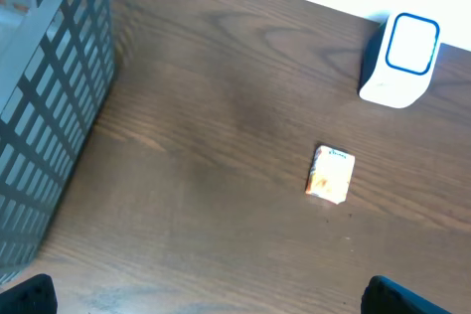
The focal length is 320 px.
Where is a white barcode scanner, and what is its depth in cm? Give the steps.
Pixel: (401, 50)
Edge pixels: (366, 50), (432, 69)
Apparent span = sqrt((432 - 366)**2 + (69 - 50)**2) = 69 px
Actual span ~ 10.2 cm
Distance from the camera = focal length * actual span / apparent span = 320 * 10.2 / 69 = 47.3 cm
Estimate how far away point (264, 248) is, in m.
0.458
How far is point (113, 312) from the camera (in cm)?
41.7
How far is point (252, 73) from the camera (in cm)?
52.9
